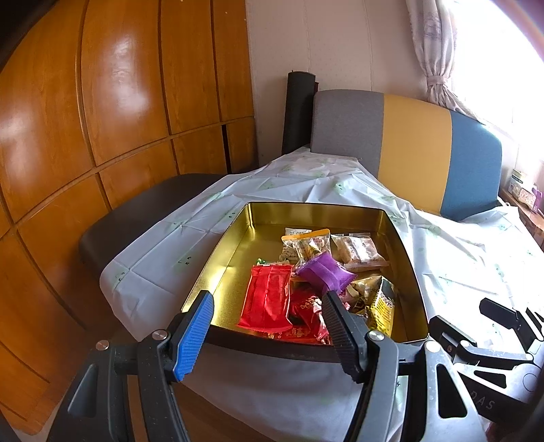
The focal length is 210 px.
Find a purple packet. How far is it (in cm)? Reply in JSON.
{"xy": [325, 275], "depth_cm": 24.0}
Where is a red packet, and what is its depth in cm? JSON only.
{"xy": [265, 310], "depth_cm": 22.6}
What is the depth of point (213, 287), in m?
0.295
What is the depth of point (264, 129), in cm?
139.1
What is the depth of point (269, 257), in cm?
35.2
